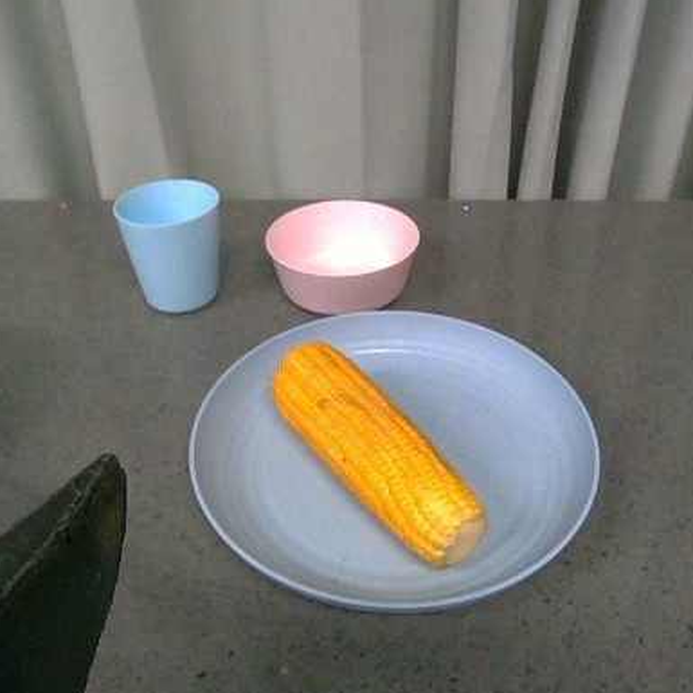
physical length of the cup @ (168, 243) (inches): 4
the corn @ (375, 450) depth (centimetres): 37
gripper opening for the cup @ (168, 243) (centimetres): 7
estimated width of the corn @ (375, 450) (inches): 2
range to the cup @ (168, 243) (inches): 20
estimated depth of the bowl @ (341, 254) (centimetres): 60
